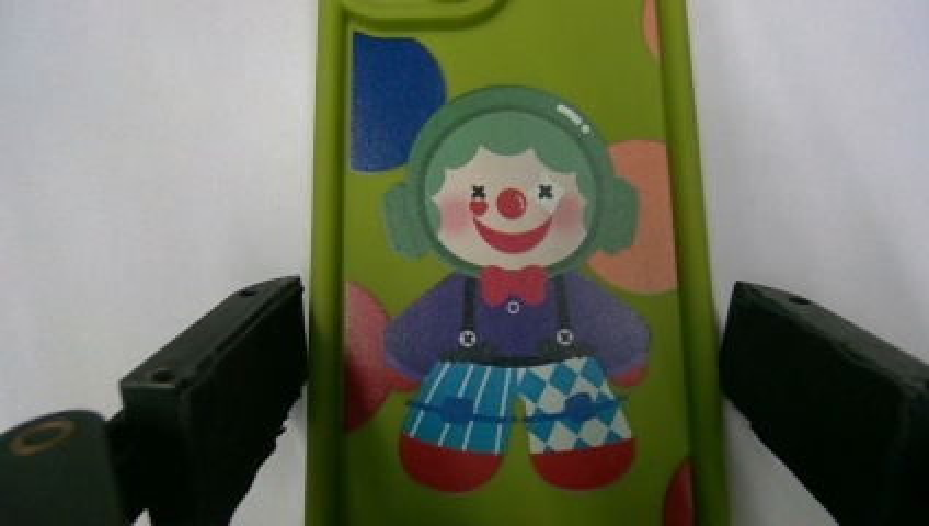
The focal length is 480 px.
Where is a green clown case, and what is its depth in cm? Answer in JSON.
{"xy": [513, 391], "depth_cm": 8.0}
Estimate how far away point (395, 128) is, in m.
0.09
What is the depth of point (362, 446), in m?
0.08
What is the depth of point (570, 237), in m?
0.09
